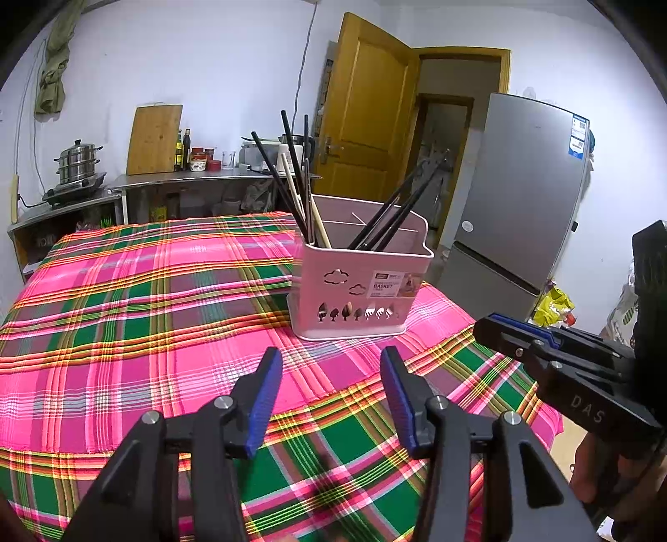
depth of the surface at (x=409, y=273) Its depth is about 27.1 centimeters.
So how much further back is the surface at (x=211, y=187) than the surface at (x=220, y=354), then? It's 116.8 centimeters deeper.
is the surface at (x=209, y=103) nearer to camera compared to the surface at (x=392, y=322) no
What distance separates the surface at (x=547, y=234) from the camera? I'd estimate 71.5 centimeters.
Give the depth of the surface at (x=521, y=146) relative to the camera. Roughly 70.3 centimeters from the viewpoint.
